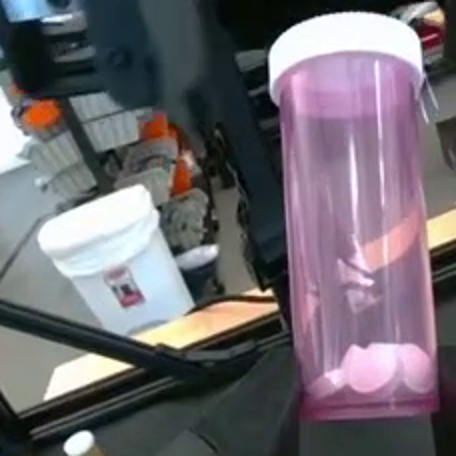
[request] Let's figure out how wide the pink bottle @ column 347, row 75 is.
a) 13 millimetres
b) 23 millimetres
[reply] b) 23 millimetres
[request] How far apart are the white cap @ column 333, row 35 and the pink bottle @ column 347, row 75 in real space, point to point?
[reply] 8 millimetres
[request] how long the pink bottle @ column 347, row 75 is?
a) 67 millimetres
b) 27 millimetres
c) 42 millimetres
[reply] a) 67 millimetres
